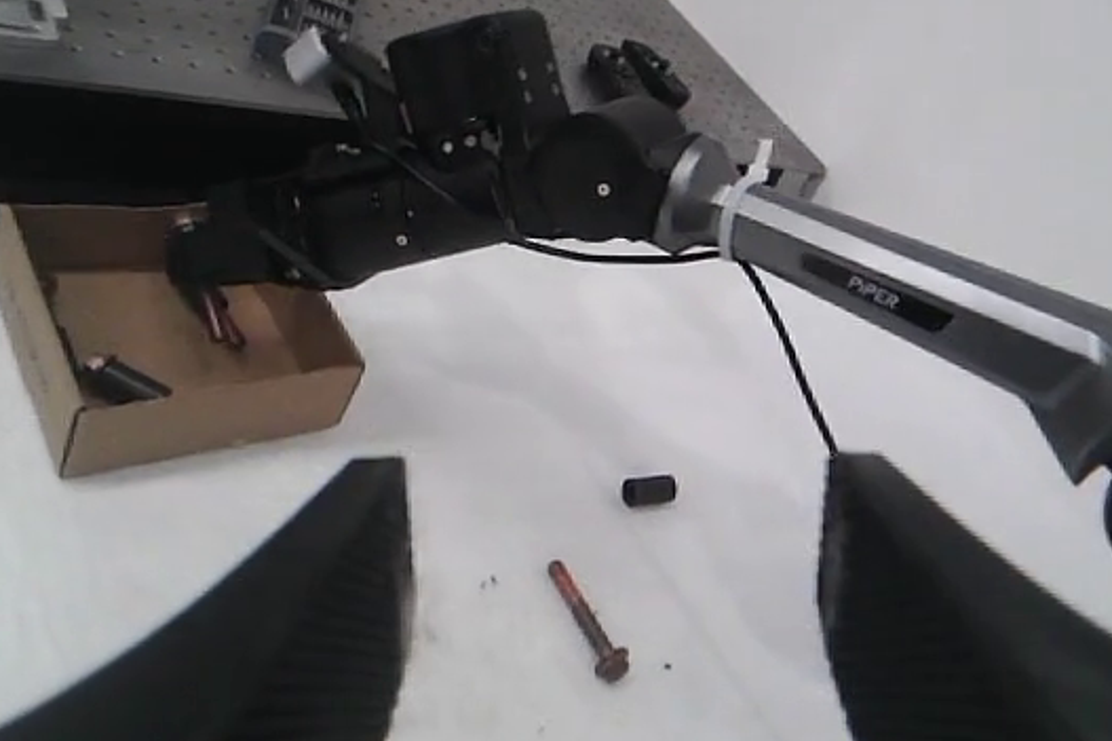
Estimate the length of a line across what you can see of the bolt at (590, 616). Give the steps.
Real size ≈ 7.1 cm
Edge pixels: (566, 566), (619, 678)
Size in the image = sqrt((619 - 566)^2 + (678 - 566)^2) = 124 px
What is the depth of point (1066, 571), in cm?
81.1
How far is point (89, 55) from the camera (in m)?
0.670
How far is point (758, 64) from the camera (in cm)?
118.4
